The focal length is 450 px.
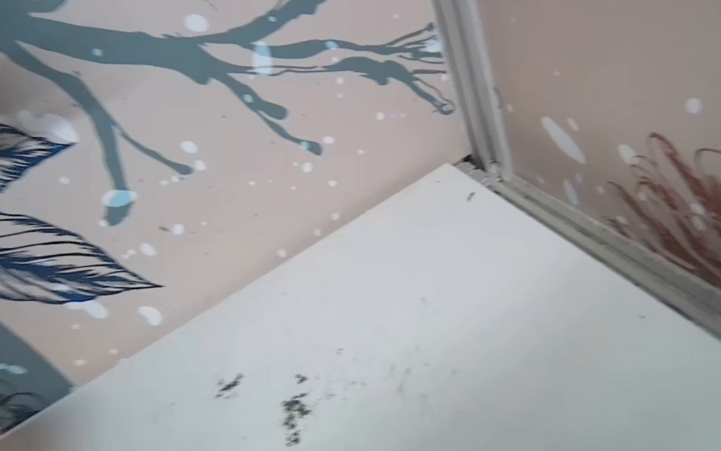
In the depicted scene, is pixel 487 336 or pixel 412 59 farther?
pixel 412 59

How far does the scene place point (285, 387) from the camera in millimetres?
407

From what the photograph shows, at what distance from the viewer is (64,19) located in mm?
446

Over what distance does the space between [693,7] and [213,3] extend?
404 mm

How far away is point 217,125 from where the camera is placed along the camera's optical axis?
0.514m

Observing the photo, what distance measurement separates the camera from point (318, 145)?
0.553 metres

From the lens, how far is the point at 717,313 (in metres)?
0.332

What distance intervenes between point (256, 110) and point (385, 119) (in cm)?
15.0

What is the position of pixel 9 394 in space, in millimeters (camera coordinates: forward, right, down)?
(540, -387, 179)

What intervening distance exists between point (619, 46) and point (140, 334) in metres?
0.563

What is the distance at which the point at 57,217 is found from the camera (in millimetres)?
500

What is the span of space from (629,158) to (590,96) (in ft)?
0.195

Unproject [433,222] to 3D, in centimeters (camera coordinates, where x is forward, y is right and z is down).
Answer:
(50.5, 8.5, -0.2)

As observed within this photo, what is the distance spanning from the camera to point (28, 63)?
0.450 metres

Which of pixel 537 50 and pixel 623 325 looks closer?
pixel 623 325

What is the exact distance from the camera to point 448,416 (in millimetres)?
316

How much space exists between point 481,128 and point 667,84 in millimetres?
289

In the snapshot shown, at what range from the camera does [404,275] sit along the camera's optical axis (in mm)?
456

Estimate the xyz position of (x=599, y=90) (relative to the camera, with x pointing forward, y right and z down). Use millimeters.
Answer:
(365, 199, -104)

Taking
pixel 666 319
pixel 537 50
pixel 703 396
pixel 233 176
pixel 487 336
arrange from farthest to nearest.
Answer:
pixel 233 176 > pixel 537 50 > pixel 487 336 > pixel 666 319 > pixel 703 396

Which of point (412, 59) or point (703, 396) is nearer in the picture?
point (703, 396)

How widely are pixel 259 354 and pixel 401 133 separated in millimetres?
298

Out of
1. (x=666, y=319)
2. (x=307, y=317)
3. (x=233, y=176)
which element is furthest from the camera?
(x=233, y=176)
